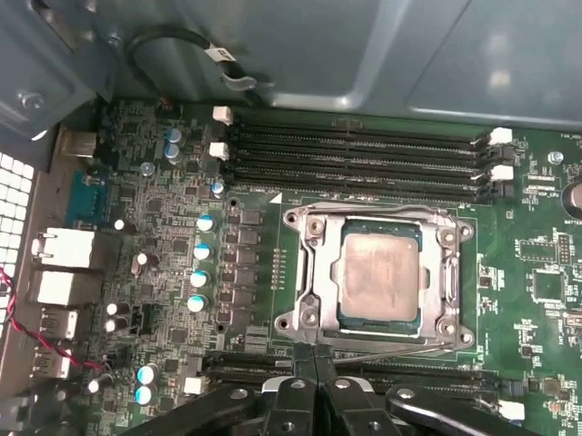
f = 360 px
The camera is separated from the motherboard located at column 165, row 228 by 19.3cm.
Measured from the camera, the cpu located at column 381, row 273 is 18.2cm away.
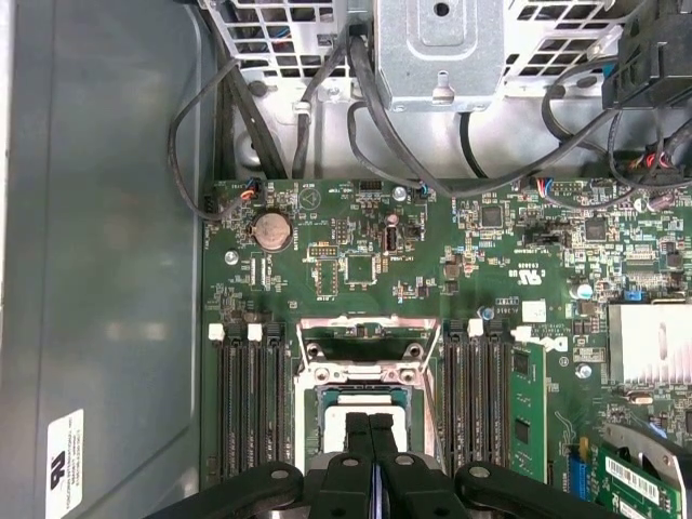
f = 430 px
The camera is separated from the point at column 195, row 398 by 23.2cm.
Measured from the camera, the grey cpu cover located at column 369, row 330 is 23.8cm away.
